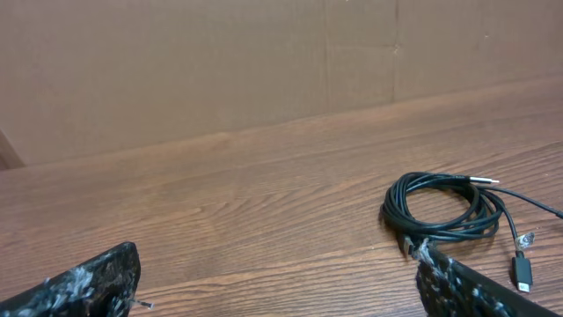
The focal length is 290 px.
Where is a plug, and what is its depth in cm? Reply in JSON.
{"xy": [521, 262], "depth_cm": 25.1}
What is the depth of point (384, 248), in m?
0.30
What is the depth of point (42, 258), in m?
0.36
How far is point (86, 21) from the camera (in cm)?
50.3
